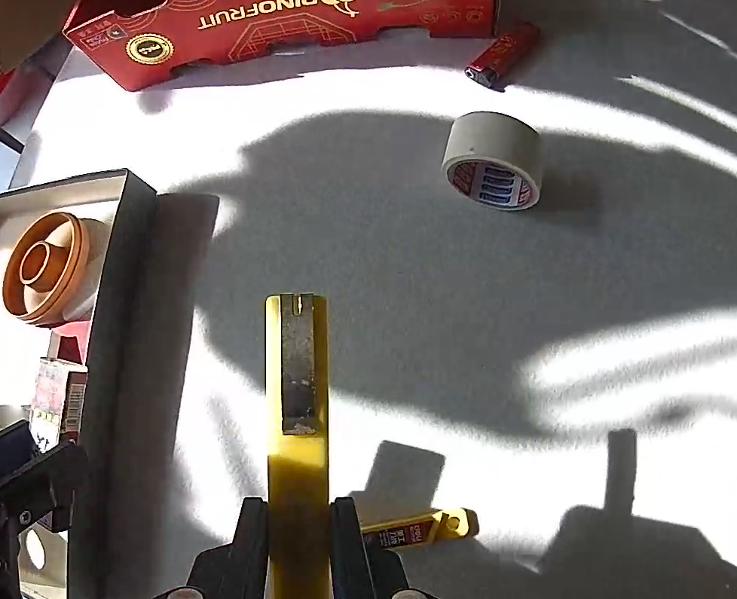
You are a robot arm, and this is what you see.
**I need to know if the spot at pixel (288, 389) is closer than 5cm to the camera.**
Nope.

**Is the spot at pixel (358, 554) in front of the spot at pixel (108, 29), as seen from the camera?**
Yep.

**From this vantage point, how far off is the spot at pixel (408, 426)? Report lengths in centimeters.**
22.9cm.

**Give me the difference in range between the spot at pixel (283, 227) and the spot at pixel (319, 487), the first being farther. Report lengths in centimeters.**
16.0cm.

**What's the length of the vector from the spot at pixel (283, 227) to the spot at pixel (172, 114)? Report lengths in centimeters.**
14.1cm.

